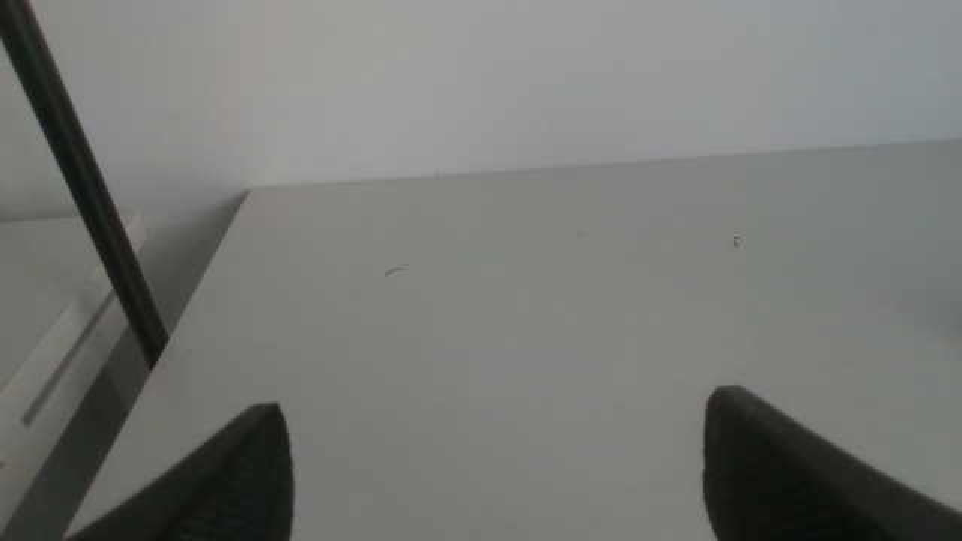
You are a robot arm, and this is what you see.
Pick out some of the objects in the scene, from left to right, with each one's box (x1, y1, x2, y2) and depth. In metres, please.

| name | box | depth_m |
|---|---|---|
| black metal pole | [0, 0, 168, 368] | 0.342 |
| white drawer unit | [0, 218, 126, 529] | 0.496 |

